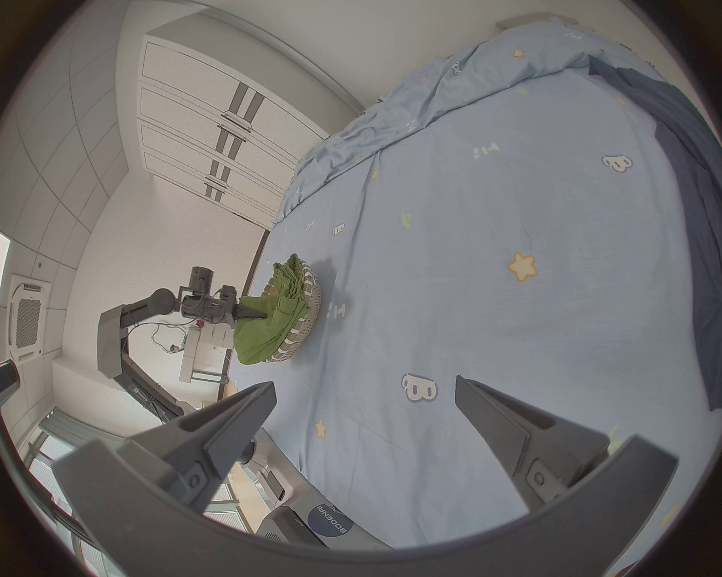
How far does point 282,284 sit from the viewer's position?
414mm

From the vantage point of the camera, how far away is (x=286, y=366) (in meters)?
0.486

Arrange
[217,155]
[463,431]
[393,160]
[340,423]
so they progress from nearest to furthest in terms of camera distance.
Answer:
[463,431], [340,423], [393,160], [217,155]

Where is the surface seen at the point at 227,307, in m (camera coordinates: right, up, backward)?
(-0.303, -0.042, -0.392)

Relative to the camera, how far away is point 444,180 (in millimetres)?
320

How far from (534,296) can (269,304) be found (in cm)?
52.5

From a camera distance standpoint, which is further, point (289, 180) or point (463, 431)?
point (289, 180)

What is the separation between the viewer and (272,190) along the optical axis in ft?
5.183

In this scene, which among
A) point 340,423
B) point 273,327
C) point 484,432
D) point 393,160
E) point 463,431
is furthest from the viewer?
point 393,160

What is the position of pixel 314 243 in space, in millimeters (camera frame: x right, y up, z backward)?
(-148, 150, -614)

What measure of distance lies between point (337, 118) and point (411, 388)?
157.0 centimetres

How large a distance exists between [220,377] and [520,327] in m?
3.793

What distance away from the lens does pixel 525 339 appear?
169 mm

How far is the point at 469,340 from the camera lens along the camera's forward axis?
0.214 m

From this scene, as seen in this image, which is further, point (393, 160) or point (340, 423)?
point (393, 160)

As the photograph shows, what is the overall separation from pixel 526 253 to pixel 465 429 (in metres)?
0.223

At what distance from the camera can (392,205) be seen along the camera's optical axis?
1.323ft

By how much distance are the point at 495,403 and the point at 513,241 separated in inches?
9.16

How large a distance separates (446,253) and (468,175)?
159mm

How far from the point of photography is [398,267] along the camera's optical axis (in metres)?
0.334

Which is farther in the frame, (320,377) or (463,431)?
(320,377)

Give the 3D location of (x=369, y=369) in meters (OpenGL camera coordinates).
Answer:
(0.015, -0.129, -0.303)

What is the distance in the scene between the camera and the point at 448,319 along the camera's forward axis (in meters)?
0.242
